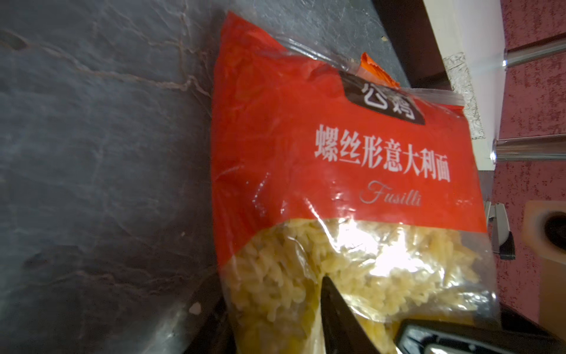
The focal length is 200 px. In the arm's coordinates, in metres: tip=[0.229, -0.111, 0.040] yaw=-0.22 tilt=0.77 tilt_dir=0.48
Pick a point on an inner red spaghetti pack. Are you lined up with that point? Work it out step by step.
Inner red spaghetti pack: pixel (346, 194)
Where the gripper would land if lowered straight down: (279, 291)
Offset right in the picture ≈ 0.020 m
Offset up in the picture ≈ 0.042 m
Picture right, in the arm's axes = (cos(yaw), sin(yaw)) = (cos(-0.22), sin(-0.22)) = (0.976, -0.218)
Picture up, in the arm's axes = (-sin(yaw), cos(yaw)) = (0.218, 0.976)
Move = offset right × picture right + offset up × picture up = 0.020 × (0.976, -0.218) + 0.042 × (0.218, 0.976) = (0.029, 0.037) m
Target = tip + move = (0.229, -0.111) + (0.029, 0.037) = (0.258, -0.074) m
Length of the move = √(0.029² + 0.037²) = 0.047 m
Lined up (within 0.02 m)? 0.047 ≥ 0.02, so no
